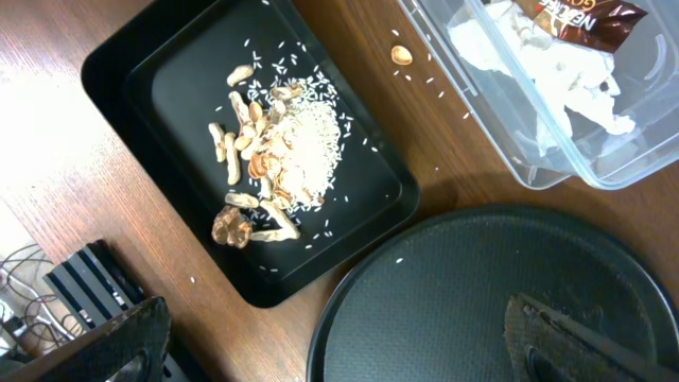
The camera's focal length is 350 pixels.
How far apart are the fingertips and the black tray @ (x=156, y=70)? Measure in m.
0.327
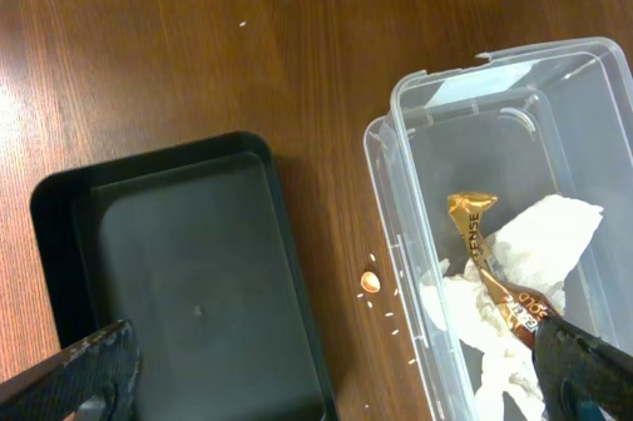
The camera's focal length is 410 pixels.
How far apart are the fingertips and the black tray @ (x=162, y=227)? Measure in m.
0.300
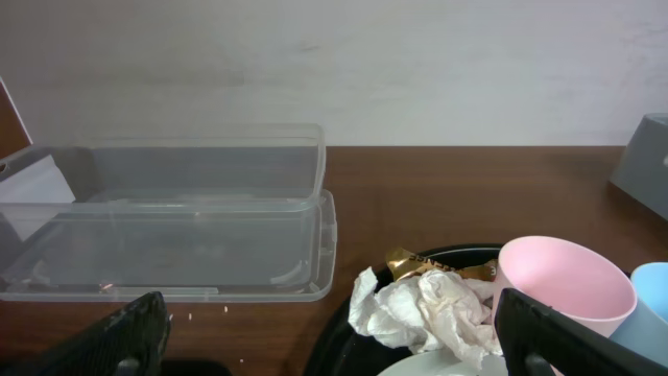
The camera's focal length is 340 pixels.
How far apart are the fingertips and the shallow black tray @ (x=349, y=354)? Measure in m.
0.195
